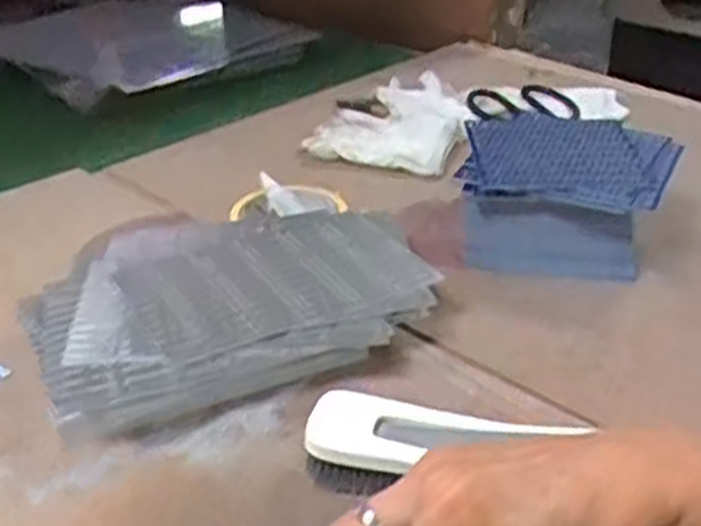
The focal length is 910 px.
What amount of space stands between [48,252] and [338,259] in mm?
255

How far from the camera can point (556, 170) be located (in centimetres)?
66.2

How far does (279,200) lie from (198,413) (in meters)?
0.26

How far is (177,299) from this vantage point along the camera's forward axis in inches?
23.25

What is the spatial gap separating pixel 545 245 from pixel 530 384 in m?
0.14

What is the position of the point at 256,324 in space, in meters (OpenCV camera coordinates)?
(-0.058, 0.038, 0.564)

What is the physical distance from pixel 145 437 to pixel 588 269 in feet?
1.15

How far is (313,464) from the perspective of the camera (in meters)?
0.48

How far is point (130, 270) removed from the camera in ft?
2.06

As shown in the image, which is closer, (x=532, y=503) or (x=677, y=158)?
(x=532, y=503)

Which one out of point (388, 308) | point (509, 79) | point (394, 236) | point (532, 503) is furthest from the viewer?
point (509, 79)

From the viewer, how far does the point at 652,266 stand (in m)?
0.67

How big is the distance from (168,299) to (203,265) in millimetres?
42

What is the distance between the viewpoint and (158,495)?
1.582ft

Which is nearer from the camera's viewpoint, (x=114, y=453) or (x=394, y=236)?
(x=114, y=453)

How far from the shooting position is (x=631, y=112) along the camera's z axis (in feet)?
3.19

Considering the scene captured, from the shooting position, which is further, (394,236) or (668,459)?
(394,236)

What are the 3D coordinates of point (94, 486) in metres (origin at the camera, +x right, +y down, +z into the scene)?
(-0.139, 0.121, 0.492)

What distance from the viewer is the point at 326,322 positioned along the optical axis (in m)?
0.57

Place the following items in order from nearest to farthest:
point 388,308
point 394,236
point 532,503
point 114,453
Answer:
point 532,503 → point 114,453 → point 388,308 → point 394,236

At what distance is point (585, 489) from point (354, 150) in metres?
0.59

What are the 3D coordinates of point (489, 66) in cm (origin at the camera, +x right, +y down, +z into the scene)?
(16.9, -23.9, 110.3)

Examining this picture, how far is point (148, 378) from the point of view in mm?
524
